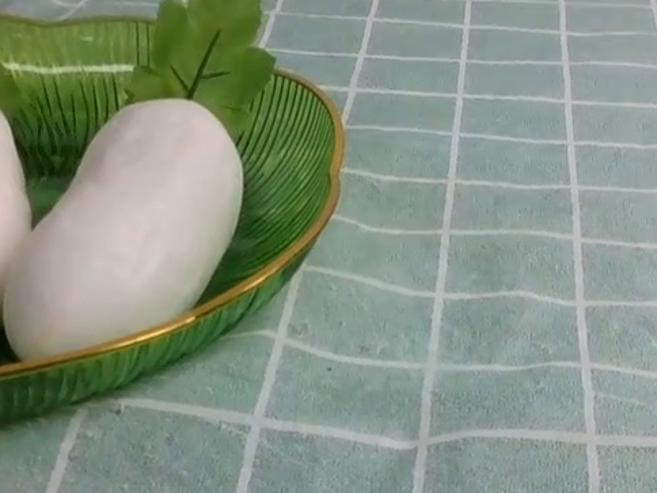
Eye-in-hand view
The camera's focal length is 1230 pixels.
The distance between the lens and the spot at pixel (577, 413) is 35.5 centimeters.
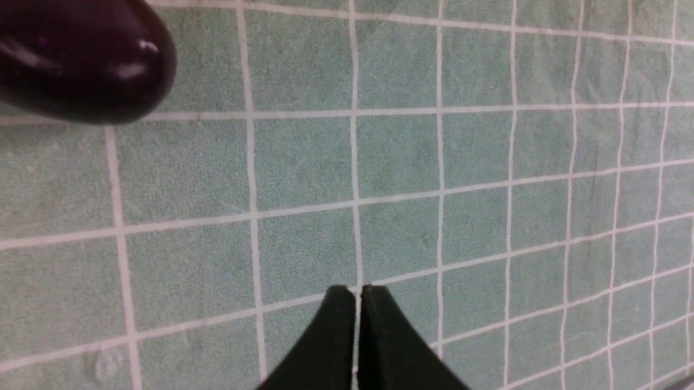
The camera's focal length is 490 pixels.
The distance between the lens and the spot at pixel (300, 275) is 20.7 centimeters.
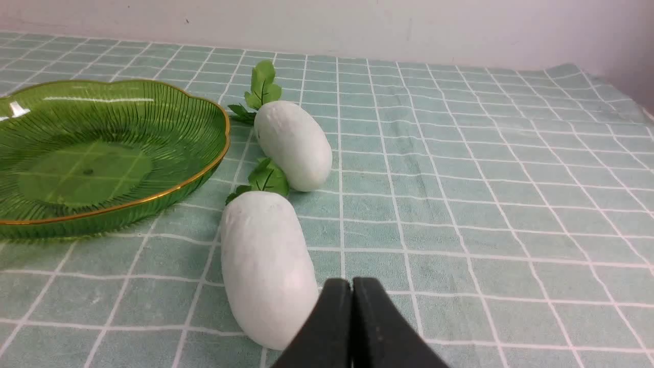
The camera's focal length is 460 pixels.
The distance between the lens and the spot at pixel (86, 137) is 45.3 centimeters.
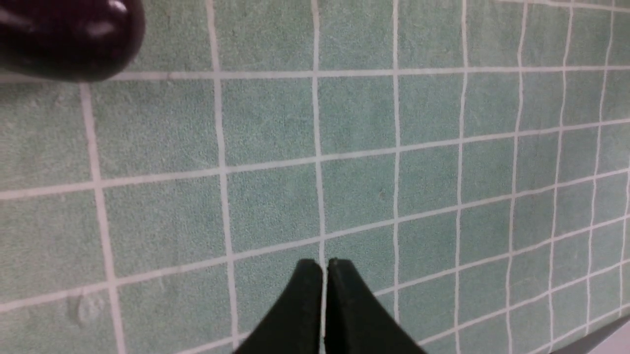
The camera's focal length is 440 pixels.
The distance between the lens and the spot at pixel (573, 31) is 29.3 centimeters.
